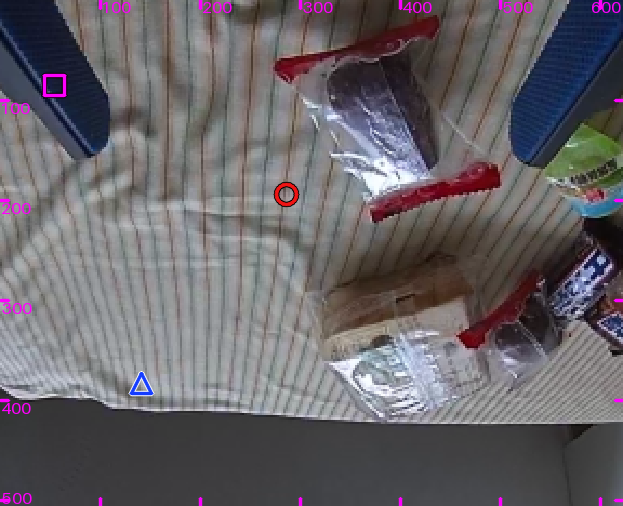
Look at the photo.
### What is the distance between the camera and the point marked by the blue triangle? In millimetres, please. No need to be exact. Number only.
353

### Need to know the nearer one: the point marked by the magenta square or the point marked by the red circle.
point marked by the magenta square

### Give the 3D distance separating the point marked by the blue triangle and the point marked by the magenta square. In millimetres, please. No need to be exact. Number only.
317

